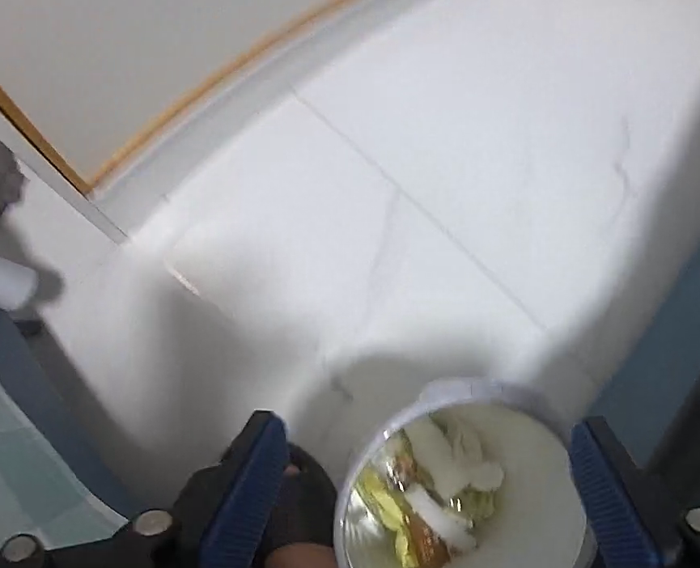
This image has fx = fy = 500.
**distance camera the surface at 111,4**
The camera is 303 mm from the surface at 111,4.

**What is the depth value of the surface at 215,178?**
605 mm or so.

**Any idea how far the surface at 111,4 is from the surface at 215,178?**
Approximately 312 mm.

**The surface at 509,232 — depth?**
It's roughly 630 mm from the lens.

